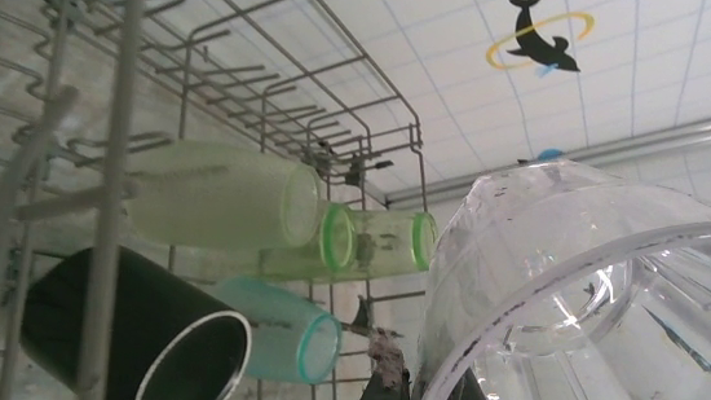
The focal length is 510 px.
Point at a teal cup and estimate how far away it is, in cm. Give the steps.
Position in the image: (297, 337)
Endpoints: (256, 377), (284, 291)
Span in pixels = √((284 − 256)² + (377 − 291)²) = 90 px
Actual span ≈ 6.7 cm
Depth = focal length × actual span ÷ span in pixels = 510 × 6.7 ÷ 90 = 38.0 cm
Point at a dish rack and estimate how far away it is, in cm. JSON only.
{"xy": [65, 181], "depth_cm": 34.8}
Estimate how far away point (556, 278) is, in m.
0.073
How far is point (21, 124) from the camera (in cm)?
32.2
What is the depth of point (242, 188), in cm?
33.2
